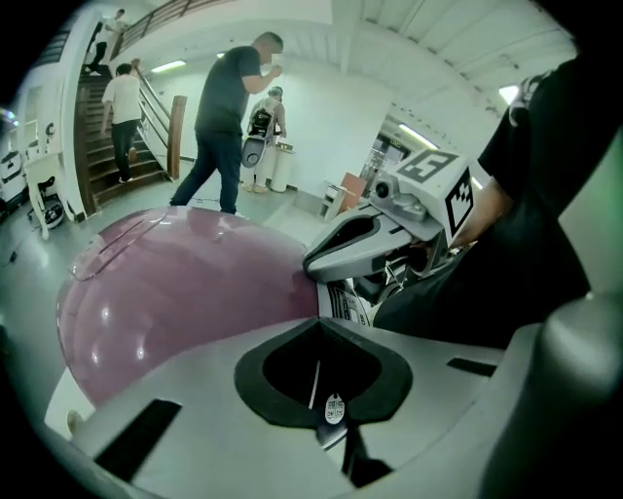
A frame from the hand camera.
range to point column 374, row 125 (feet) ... 6.9
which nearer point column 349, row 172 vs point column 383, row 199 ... point column 383, row 199
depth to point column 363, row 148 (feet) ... 7.8
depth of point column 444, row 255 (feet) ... 0.4
